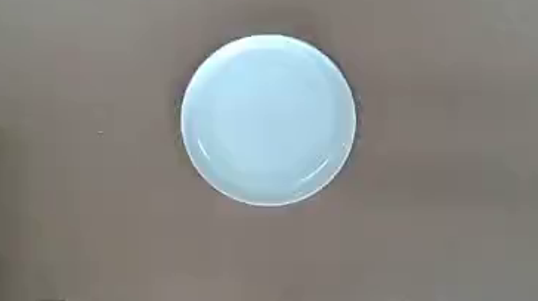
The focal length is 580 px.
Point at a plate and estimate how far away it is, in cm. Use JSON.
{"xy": [266, 111], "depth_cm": 61.8}
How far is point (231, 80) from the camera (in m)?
0.611
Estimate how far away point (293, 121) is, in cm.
62.0
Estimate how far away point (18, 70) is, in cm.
62.2
